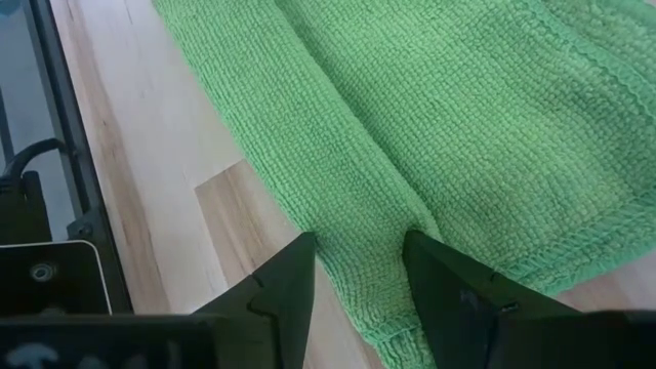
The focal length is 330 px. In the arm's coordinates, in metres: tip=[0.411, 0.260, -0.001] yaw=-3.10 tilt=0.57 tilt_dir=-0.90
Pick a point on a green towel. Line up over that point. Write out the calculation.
Green towel: pixel (443, 117)
Going straight down, the gripper lands at: (361, 242)
Error right in the picture ≈ 0.026 m
Error up in the picture ≈ 0.041 m
Picture right, in the arm's axes = (cos(yaw), sin(yaw)) = (cos(-3.10), sin(-3.10)) = (-0.999, -0.042)
Picture up, in the arm's axes = (-sin(yaw), cos(yaw)) = (0.042, -0.999)
Move = error right * picture right + error up * picture up = 0.026 * (-0.999, -0.042) + 0.041 * (0.042, -0.999) = (-0.024, -0.042) m
Goal = tip + move = (0.411, 0.260) + (-0.024, -0.042) = (0.387, 0.218) m
Length of the move = sqrt((-0.024)^2 + (-0.042)^2) = 0.048 m
Lined up already (within 0.02 m)? 0.048 >= 0.02, so no
